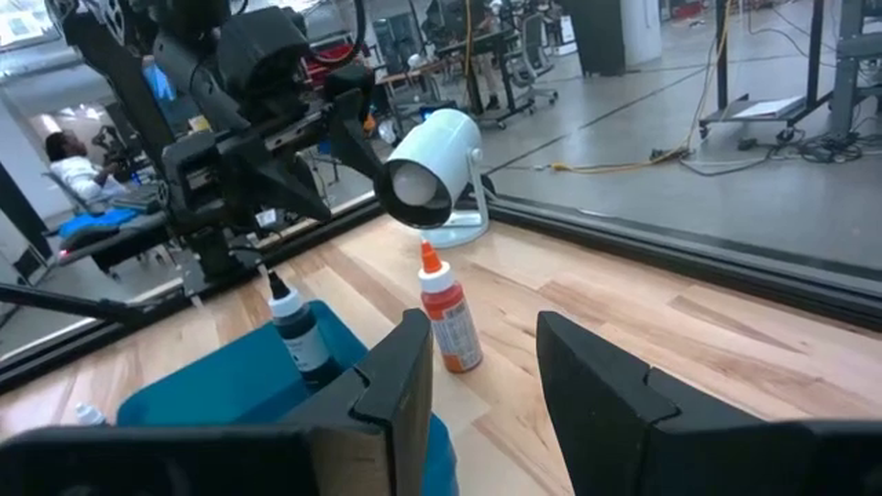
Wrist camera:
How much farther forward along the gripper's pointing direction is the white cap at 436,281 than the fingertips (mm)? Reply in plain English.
The axial distance from the jaws to the white cap at 436,281 is 228 mm.
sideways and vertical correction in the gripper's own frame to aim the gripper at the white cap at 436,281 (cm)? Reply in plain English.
The sideways and vertical offset from the gripper's axis to the white cap at 436,281 is 1.6 cm left and 9.2 cm down.
